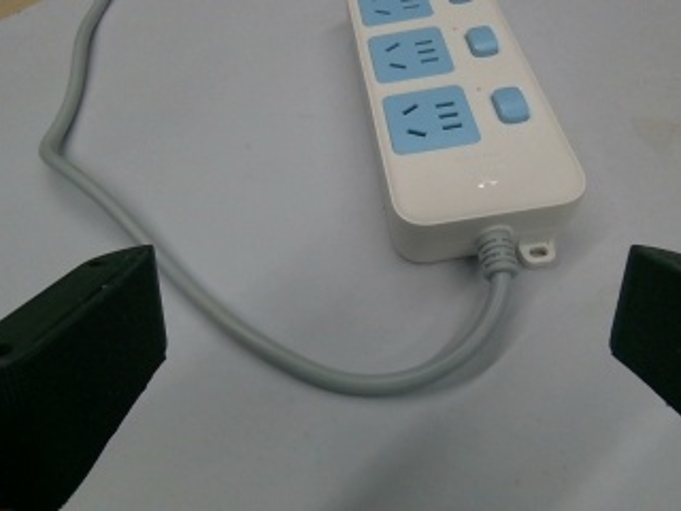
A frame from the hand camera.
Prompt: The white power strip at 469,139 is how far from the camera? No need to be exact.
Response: 179 millimeters

